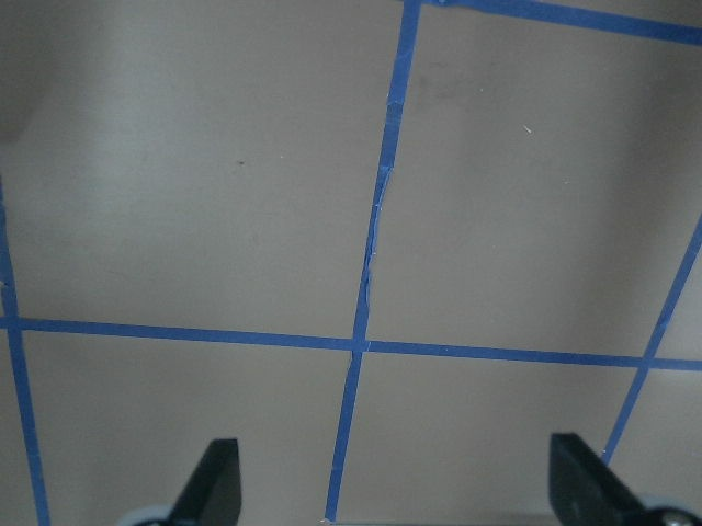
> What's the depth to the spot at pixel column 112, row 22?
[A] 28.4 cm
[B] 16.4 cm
[A]
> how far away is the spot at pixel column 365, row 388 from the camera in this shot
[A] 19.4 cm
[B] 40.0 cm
[B]
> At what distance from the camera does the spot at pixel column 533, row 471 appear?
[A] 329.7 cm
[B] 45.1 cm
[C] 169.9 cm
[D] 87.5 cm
[B]
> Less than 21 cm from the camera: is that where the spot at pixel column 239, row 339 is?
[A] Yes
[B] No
[B]
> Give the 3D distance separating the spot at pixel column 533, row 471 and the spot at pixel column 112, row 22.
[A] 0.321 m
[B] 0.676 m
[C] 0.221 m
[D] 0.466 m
[D]
